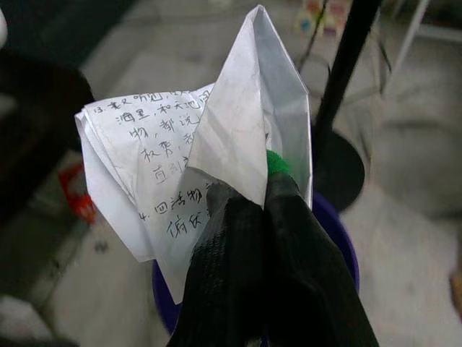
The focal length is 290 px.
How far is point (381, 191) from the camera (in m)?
0.759
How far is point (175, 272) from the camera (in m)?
0.100
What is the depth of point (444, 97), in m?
0.860
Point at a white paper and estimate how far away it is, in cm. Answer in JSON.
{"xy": [146, 186], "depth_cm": 10.4}
